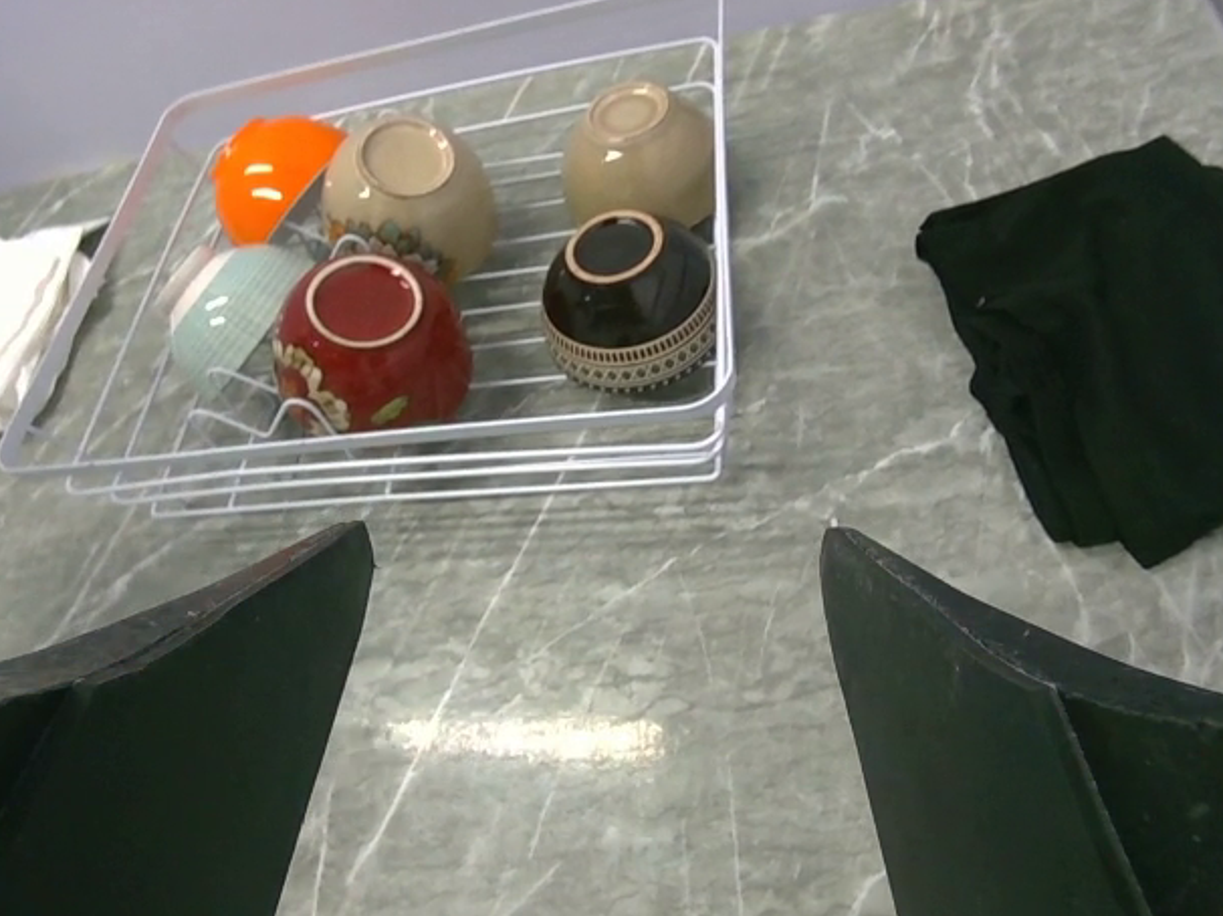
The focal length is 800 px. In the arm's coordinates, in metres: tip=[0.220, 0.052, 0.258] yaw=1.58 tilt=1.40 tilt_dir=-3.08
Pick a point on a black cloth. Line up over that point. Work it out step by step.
Black cloth: at (1094, 283)
Spot straight below the gripper: (767, 752)
Offset right in the image ≈ 0.187 m
Offset up in the image ≈ 0.214 m
Image right, in the arm's axes = (cos(yaw), sin(yaw)) = (cos(1.58), sin(1.58)) = (-0.009, 1.000)
Image up, in the arm's axes = (-sin(yaw), cos(yaw)) = (-1.000, -0.009)
Move = offset right × image right + offset up × image up = 0.187 × (-0.009, 1.000) + 0.214 × (-1.000, -0.009) = (-0.216, 0.185) m
Goal = tip + move = (0.220, 0.052) + (-0.216, 0.185) = (0.004, 0.237) m
Length of the move = √((-0.216)² + 0.185²) = 0.284 m
Lined up to begin with (within 0.02 m)? 0.284 ≥ 0.02, so no
